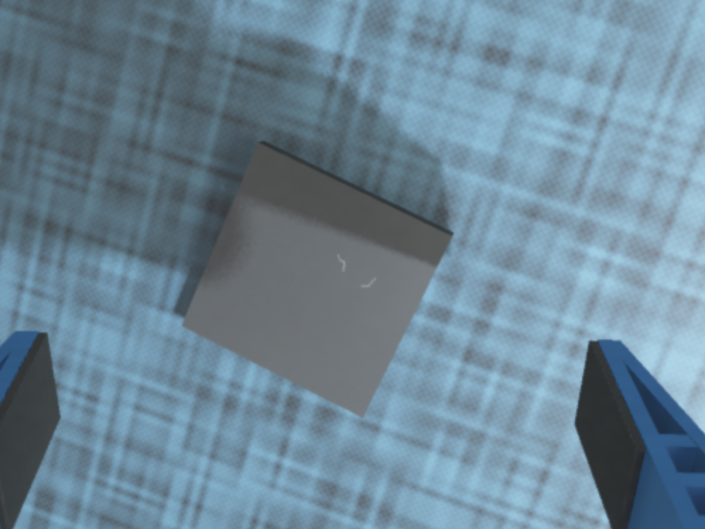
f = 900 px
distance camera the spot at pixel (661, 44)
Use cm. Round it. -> Roughly 18 centimetres from the viewpoint.
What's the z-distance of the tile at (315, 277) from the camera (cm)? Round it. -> Estimated at 20 centimetres.
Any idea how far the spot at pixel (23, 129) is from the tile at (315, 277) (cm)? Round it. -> Roughly 8 centimetres in a straight line.
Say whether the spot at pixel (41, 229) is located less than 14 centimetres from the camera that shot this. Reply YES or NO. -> NO.
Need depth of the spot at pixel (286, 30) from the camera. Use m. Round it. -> Roughly 0.19 metres from the viewpoint.
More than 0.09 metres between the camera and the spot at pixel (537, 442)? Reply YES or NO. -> YES.
